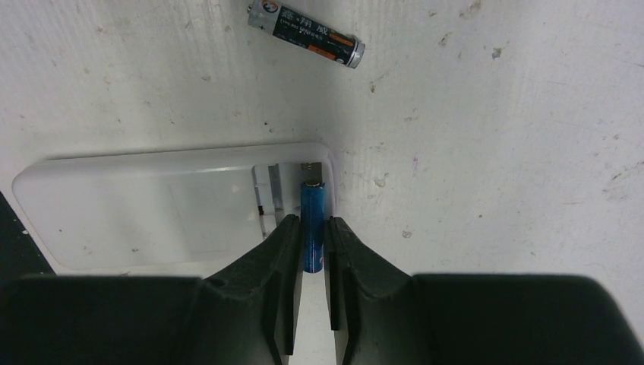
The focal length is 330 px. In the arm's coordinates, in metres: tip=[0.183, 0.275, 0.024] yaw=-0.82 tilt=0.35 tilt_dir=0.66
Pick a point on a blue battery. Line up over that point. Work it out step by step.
Blue battery: at (311, 188)
Spot straight below the gripper: (313, 222)
Offset right in the image: about 0.000 m
Offset up in the image: about 0.022 m
Image right, in the arm's axes = (cos(yaw), sin(yaw)) = (cos(-0.82), sin(-0.82)) = (0.682, -0.731)
Image up, in the arm's axes = (-sin(yaw), cos(yaw)) = (0.731, 0.682)
Move = offset right * image right + offset up * image up = 0.000 * (0.682, -0.731) + 0.022 * (0.731, 0.682) = (0.016, 0.015) m
Goal = tip + move = (0.183, 0.275) + (0.016, 0.015) = (0.199, 0.290) m
Length of the move = sqrt(0.016^2 + 0.015^2) = 0.022 m
Already lined up (within 0.02 m)? 0.022 >= 0.02, so no
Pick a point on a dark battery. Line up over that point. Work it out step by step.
Dark battery: at (273, 18)
Spot straight below the gripper: (313, 222)
Offset right in the image: about -0.013 m
Offset up in the image: about 0.083 m
Image right, in the arm's axes = (cos(yaw), sin(yaw)) = (cos(-0.82), sin(-0.82)) = (0.682, -0.731)
Image up, in the arm's axes = (-sin(yaw), cos(yaw)) = (0.731, 0.682)
Move = offset right * image right + offset up * image up = -0.013 * (0.682, -0.731) + 0.083 * (0.731, 0.682) = (0.052, 0.066) m
Goal = tip + move = (0.183, 0.275) + (0.052, 0.066) = (0.235, 0.341) m
Length of the move = sqrt(0.052^2 + 0.066^2) = 0.084 m
Already lined up (within 0.02 m)? 0.084 >= 0.02, so no
